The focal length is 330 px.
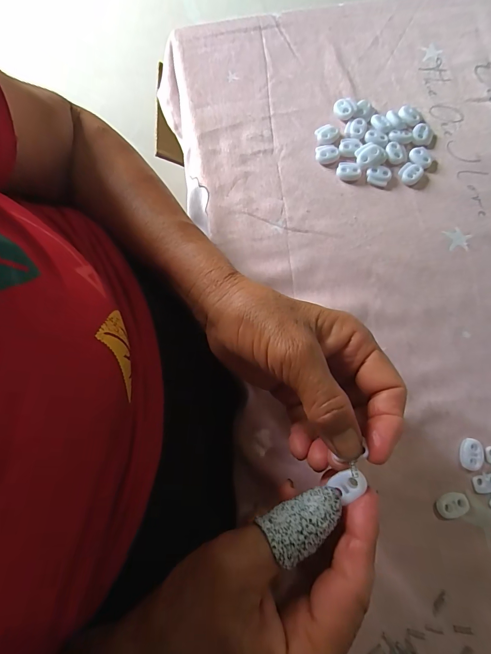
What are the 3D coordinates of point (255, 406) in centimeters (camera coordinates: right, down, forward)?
(0.7, 6.0, 25.2)

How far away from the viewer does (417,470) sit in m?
0.246

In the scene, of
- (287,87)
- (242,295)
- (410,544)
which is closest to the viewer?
(242,295)

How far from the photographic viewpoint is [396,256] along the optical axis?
0.285 meters

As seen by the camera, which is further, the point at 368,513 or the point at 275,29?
the point at 275,29

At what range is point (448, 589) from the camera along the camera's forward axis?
0.226 m

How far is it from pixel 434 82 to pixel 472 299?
22.8cm

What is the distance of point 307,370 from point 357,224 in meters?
0.182

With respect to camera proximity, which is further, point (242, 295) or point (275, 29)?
point (275, 29)

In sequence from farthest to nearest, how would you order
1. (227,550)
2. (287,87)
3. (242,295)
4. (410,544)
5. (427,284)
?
(287,87) > (427,284) > (410,544) > (242,295) > (227,550)

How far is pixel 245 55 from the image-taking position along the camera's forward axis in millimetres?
335

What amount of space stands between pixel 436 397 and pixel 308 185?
0.208m

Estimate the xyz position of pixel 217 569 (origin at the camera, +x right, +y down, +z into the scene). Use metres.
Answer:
(-0.013, 0.111, 0.154)

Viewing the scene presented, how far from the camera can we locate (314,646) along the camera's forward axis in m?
0.136

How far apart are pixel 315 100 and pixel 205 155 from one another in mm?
123

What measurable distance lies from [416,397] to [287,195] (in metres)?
0.201

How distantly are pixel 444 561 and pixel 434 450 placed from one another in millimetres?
72

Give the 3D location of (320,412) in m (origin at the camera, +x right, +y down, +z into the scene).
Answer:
(0.037, 0.042, 0.165)

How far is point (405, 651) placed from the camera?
0.218m

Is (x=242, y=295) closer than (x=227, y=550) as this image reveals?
No

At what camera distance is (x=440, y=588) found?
226 millimetres

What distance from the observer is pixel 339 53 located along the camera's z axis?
33.9 cm

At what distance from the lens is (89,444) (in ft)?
0.502
